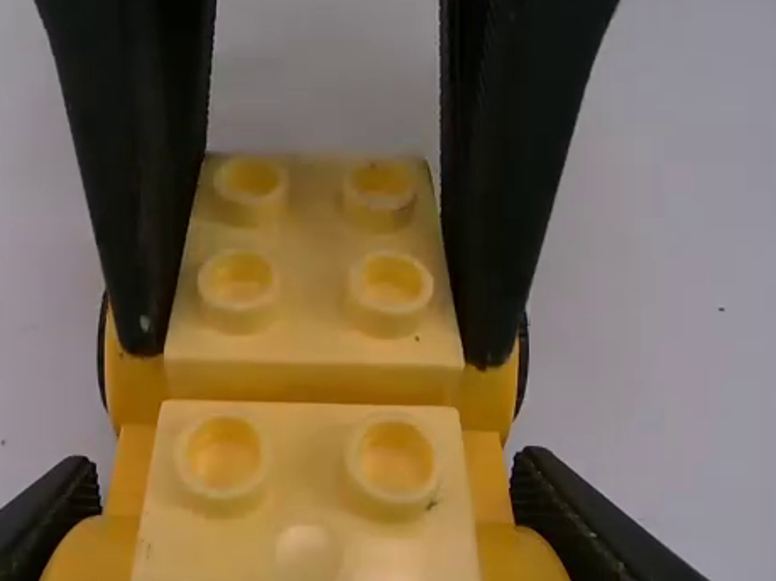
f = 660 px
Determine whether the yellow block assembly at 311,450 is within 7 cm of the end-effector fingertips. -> Yes.
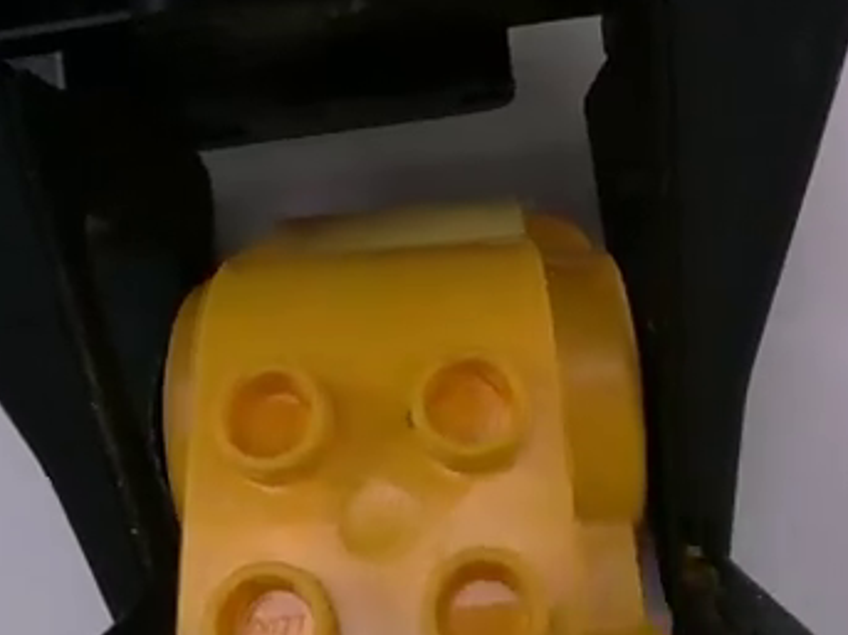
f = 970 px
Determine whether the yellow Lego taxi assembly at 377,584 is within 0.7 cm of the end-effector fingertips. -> No.
